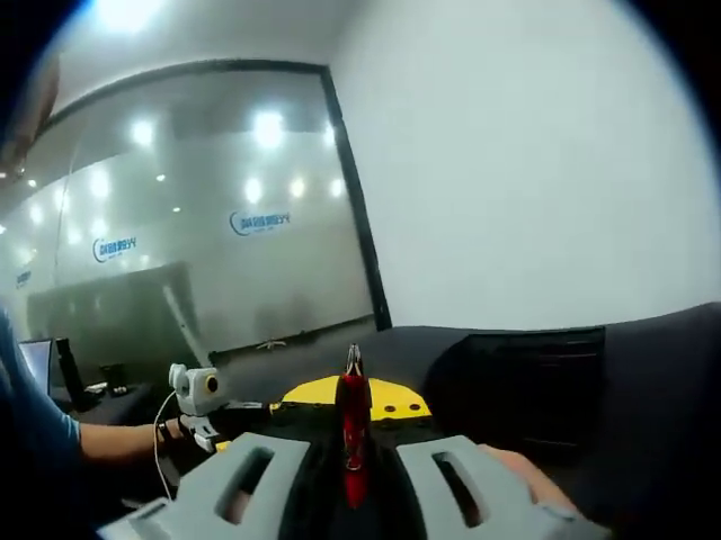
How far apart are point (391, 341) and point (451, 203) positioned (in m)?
0.487

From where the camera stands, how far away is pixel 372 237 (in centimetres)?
104.1

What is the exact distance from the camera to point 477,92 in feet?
1.526

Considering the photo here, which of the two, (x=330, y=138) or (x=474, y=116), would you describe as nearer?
(x=474, y=116)

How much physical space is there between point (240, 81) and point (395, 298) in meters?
1.387

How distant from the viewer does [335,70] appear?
104.0 centimetres

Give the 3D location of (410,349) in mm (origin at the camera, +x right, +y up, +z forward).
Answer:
(150, -229, 638)

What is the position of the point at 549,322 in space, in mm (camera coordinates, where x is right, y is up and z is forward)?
(474, -132, 437)

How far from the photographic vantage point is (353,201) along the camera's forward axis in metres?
1.058

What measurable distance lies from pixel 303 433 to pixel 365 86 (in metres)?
1.204

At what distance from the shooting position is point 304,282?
3.027 ft

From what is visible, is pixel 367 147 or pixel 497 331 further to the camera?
pixel 367 147

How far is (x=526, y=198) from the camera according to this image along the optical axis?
1.474ft

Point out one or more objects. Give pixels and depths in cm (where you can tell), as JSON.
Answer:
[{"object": "holder", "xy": [530, 383], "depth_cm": 20.5}, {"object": "red pen", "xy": [353, 439]}, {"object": "glass partition", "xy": [192, 259]}]

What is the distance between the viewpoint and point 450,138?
1.963 ft

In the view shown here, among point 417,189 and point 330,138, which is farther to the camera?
point 330,138

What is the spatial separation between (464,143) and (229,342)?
3.356ft

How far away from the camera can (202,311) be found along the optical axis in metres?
0.727
